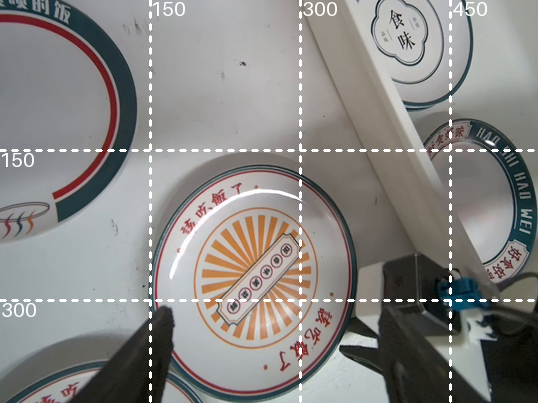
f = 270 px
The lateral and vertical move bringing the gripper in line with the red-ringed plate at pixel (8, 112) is 20.3cm left and 2.7cm up.
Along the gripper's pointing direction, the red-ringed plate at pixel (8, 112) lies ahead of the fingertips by 14.4cm.
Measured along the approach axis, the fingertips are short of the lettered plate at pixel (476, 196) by 20.1cm.
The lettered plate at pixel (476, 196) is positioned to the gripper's right.
